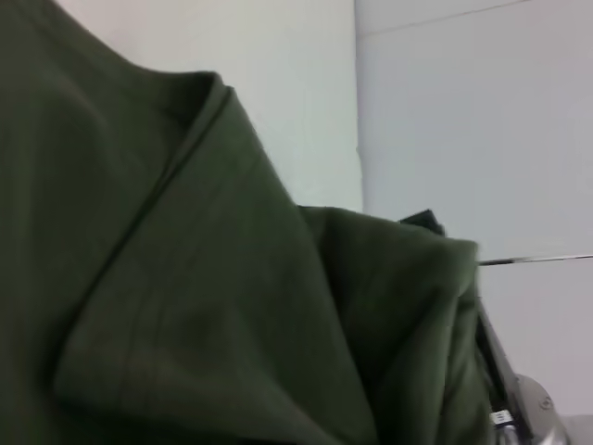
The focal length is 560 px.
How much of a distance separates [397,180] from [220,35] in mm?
495

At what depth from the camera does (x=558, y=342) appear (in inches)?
28.18

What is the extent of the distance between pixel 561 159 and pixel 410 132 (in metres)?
0.20

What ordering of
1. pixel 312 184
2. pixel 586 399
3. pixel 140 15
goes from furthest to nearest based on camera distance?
pixel 586 399
pixel 312 184
pixel 140 15

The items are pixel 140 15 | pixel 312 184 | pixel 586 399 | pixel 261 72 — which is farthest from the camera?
pixel 586 399

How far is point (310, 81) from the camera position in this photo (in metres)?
0.60

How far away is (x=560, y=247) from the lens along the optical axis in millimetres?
733

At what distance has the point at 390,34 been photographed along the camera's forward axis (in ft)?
2.83

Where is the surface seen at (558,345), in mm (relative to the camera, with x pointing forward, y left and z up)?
(715, -336, -150)

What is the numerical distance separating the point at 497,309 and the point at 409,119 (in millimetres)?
296

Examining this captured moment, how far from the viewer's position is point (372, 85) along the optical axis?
85.9 centimetres

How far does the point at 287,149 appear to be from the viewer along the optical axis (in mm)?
491

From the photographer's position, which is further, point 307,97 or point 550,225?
point 550,225

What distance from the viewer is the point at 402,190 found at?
2.675 ft

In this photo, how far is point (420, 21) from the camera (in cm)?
85.0

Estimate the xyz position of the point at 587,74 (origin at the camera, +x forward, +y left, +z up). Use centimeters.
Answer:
(75.9, -39.6, 20.2)

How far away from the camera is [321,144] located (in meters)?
0.62

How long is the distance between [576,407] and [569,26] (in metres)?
0.50

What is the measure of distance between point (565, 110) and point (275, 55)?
18.47 inches

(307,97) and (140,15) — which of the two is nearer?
(140,15)

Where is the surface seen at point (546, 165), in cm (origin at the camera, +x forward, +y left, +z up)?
(75.6, -34.0, 8.1)

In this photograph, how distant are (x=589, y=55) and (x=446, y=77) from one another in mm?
186

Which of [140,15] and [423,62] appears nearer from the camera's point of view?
[140,15]
